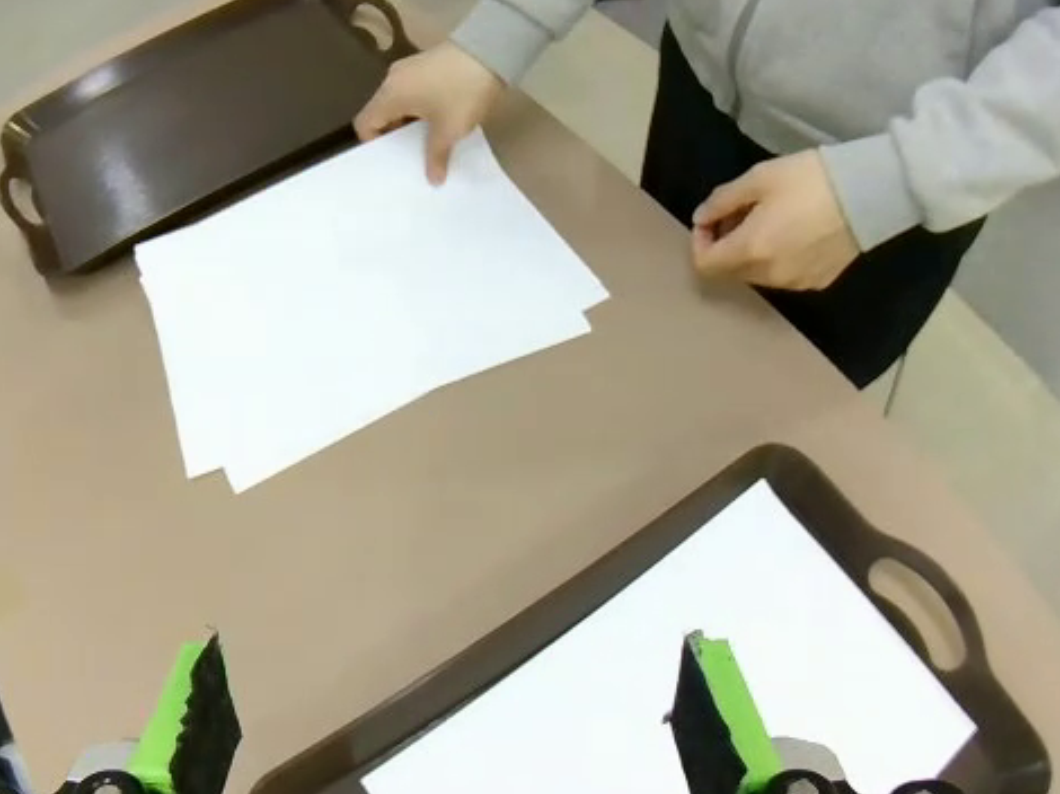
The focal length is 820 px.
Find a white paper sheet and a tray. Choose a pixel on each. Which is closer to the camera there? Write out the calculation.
White paper sheet: pixel (359, 285), depth ≈ 60.1 cm
Tray: pixel (237, 98), depth ≈ 73.0 cm
Depths: 60.1 < 73.0
Closer to the camera: white paper sheet
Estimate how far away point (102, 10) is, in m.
2.607
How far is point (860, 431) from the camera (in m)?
0.503
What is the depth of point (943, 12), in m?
0.417
